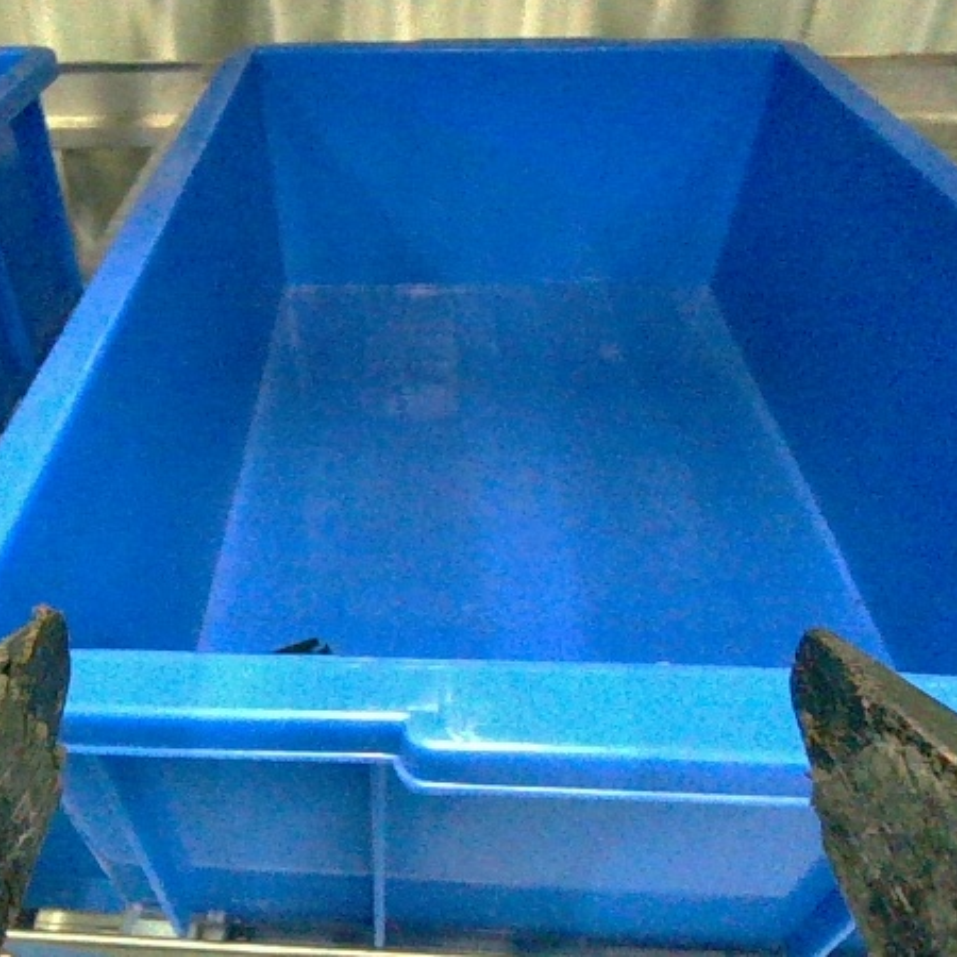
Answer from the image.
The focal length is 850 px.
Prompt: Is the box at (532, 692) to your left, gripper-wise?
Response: No.

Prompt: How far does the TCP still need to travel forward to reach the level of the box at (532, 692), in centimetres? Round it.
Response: Roughly 4 cm.

